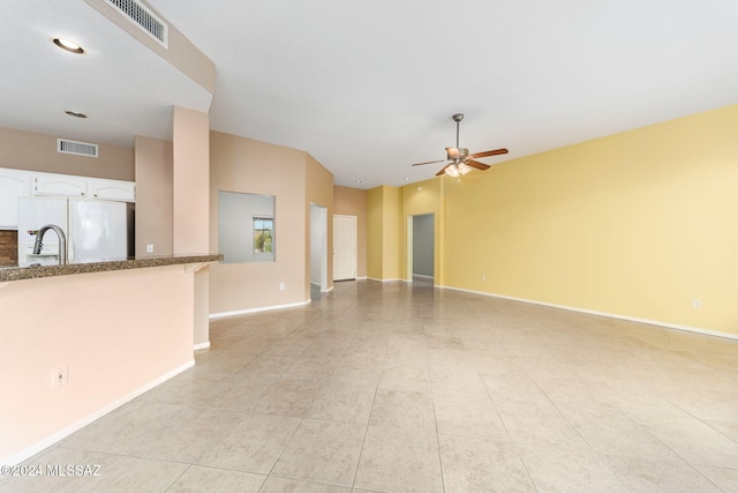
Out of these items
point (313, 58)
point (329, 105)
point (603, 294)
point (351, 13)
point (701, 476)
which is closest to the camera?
point (701, 476)

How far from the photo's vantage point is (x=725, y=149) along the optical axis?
136 inches

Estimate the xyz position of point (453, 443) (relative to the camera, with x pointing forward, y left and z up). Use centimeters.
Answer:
(164, -53, -122)

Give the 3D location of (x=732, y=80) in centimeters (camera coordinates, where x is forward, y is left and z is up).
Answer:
(291, -399, 182)

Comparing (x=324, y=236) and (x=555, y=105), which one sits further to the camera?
(x=324, y=236)

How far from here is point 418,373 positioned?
8.34 feet

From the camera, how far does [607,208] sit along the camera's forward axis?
4422mm

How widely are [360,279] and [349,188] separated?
9.59 feet

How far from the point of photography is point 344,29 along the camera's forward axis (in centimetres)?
219

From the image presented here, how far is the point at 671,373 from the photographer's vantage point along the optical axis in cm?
253

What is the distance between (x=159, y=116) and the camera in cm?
312

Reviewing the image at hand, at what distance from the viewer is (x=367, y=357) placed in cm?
289

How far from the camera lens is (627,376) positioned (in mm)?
2473

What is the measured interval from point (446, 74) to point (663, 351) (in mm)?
3966

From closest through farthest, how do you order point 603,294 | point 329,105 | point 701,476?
point 701,476
point 329,105
point 603,294

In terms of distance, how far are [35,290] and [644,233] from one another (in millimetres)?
6695

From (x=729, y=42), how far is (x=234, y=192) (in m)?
5.82

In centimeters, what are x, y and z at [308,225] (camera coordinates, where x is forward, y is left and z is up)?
(528, 121, 41)

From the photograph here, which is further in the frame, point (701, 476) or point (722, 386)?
point (722, 386)

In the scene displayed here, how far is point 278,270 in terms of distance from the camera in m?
4.85

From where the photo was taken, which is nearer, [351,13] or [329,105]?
[351,13]

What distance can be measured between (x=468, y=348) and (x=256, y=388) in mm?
2332

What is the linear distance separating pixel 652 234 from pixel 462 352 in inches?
143
